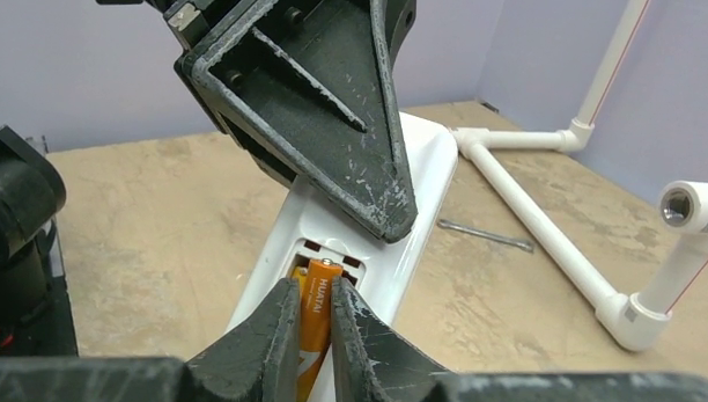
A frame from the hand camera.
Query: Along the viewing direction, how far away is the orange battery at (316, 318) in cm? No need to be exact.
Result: 14 centimetres
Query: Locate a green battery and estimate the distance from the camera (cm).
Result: no green battery in this image
